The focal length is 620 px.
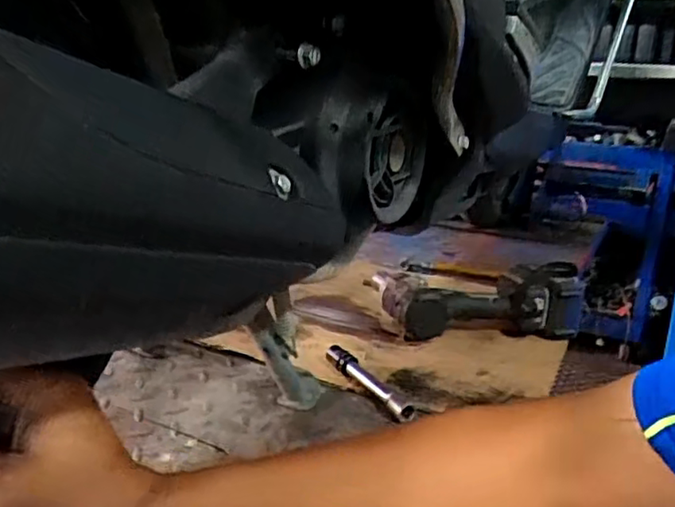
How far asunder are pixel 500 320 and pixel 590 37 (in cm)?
61.6

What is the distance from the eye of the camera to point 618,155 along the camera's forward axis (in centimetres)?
196.3

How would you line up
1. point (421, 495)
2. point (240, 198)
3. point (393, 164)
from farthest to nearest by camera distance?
point (393, 164) > point (421, 495) > point (240, 198)

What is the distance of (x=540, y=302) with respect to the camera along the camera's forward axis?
2.663 feet

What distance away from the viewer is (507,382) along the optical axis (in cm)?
69.8

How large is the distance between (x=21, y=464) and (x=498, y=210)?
1.208m

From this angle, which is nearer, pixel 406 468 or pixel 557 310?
pixel 406 468

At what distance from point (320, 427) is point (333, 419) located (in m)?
0.021

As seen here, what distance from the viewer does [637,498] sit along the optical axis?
34.4 centimetres

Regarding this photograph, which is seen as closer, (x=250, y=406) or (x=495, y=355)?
(x=250, y=406)

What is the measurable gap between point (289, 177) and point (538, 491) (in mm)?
230

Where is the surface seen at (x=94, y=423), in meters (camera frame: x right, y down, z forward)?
(-0.131, 0.092, 0.335)

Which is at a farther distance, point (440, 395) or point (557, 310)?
point (557, 310)

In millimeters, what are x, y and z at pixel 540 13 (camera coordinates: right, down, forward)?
(358, -424, 1097)

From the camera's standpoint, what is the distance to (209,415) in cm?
61.0

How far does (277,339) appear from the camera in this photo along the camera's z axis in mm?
608

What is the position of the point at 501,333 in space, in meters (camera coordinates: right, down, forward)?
(0.219, 0.106, 0.831)

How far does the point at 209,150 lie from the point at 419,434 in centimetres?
22.1

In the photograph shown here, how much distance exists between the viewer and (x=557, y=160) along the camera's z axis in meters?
1.909

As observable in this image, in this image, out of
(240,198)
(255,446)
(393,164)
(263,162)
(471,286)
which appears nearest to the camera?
(240,198)

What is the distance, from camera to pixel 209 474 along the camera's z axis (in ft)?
1.144

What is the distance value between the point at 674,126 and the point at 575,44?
3.140 feet

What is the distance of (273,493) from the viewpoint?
350 mm
